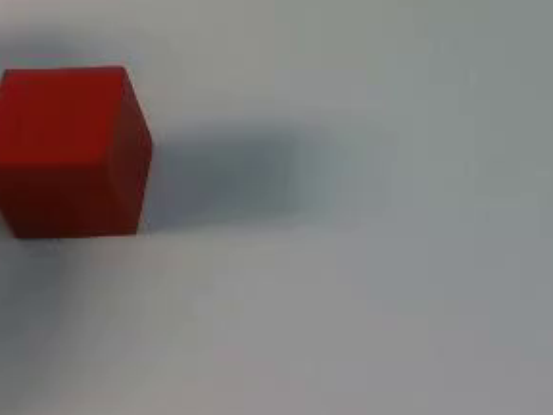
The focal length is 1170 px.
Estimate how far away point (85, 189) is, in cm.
45.8
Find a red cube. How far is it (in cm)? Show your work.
Position in the image: (64, 160)
Endpoints: (64, 70), (64, 237)
Span in the image = 237 - 70 = 167 px
Real span ≈ 6.9 cm
Distance = focal length * real span / span in the image = 1170 * 6.9 / 167 = 48.3 cm
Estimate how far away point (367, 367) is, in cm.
44.0
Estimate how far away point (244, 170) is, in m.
0.504
